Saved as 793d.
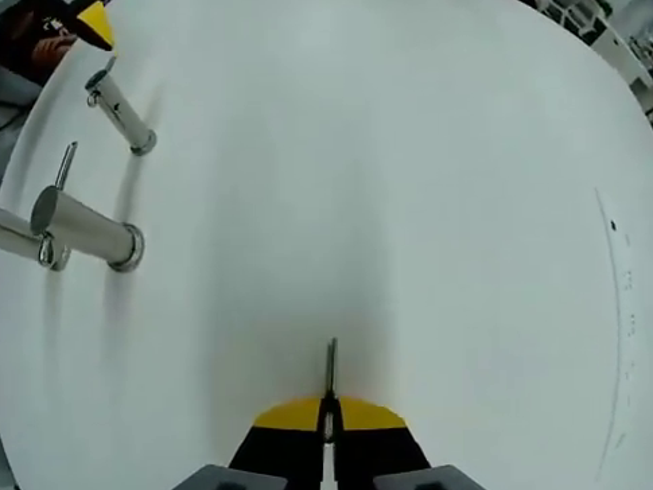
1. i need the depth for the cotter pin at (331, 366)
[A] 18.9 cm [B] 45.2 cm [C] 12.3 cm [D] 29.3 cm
C
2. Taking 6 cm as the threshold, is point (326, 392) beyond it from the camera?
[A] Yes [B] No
A
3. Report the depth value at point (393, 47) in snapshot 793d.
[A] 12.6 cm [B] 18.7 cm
B
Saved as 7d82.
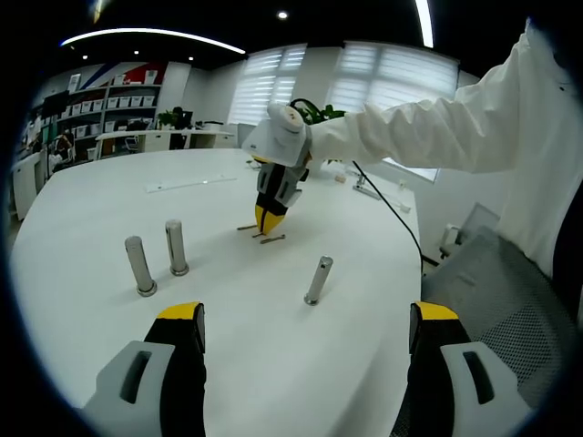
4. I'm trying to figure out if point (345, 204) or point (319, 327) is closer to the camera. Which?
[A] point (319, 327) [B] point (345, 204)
A
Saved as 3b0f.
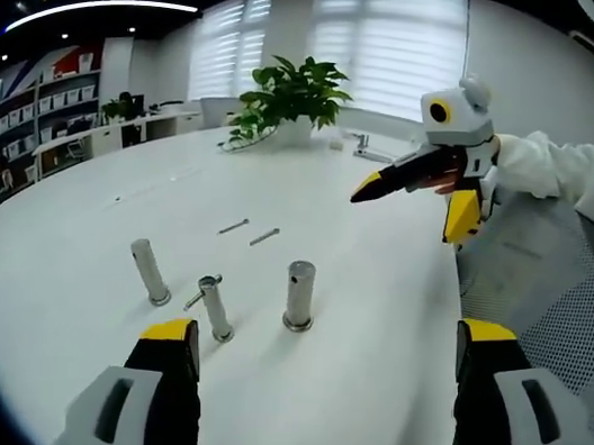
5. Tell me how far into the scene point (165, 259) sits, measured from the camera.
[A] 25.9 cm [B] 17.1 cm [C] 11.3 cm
A
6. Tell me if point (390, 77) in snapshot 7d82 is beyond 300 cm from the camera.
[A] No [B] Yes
A
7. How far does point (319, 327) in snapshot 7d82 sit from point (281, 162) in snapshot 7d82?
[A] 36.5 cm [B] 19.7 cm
B
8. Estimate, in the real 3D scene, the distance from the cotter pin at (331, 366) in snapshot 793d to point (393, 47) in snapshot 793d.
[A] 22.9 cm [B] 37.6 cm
A
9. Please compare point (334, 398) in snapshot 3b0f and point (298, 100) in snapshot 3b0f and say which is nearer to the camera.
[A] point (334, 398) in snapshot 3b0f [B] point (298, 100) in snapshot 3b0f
A
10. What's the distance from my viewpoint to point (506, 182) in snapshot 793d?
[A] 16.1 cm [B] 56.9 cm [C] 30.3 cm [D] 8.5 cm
A
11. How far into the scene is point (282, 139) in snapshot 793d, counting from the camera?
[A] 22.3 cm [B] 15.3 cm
B
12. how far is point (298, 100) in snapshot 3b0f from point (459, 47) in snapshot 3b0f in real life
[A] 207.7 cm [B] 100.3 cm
A
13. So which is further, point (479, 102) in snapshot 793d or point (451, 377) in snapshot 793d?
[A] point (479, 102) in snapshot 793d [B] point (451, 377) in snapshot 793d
A
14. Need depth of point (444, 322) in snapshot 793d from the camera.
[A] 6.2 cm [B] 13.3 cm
B
